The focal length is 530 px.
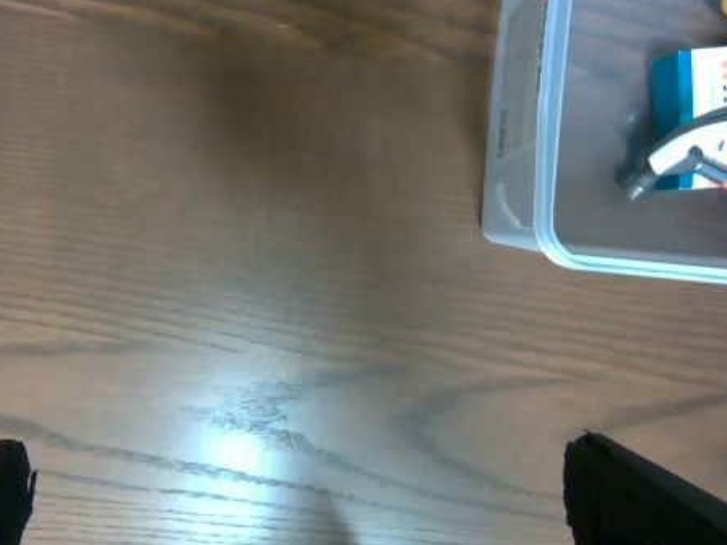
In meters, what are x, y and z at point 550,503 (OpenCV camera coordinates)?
(0.116, 0.145, 0.342)

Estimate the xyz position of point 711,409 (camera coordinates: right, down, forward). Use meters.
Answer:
(0.218, 0.087, 0.355)

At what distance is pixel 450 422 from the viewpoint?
32.9cm

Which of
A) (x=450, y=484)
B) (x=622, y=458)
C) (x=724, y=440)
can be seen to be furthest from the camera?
(x=724, y=440)

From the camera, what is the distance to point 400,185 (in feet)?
1.040

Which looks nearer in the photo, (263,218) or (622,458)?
(622,458)

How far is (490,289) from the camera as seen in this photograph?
329mm

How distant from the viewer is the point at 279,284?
0.309 meters

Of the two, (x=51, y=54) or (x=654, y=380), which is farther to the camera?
(x=654, y=380)

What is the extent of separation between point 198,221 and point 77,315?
0.296ft

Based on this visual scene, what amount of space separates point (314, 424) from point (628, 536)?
0.817 ft

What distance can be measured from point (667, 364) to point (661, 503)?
0.313 m

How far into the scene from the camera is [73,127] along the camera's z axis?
0.938 feet

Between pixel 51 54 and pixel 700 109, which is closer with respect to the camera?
pixel 51 54

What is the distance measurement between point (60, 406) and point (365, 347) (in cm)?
18.5

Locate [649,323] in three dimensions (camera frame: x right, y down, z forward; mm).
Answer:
(176, 32, 345)

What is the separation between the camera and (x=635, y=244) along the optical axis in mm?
340

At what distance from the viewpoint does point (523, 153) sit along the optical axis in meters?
0.247

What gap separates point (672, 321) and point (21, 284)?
395 mm

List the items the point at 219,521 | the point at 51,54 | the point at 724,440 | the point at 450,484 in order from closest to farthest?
the point at 51,54 < the point at 219,521 < the point at 450,484 < the point at 724,440

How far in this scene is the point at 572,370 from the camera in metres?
0.339

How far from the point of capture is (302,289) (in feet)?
1.021

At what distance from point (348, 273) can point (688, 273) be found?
0.545ft
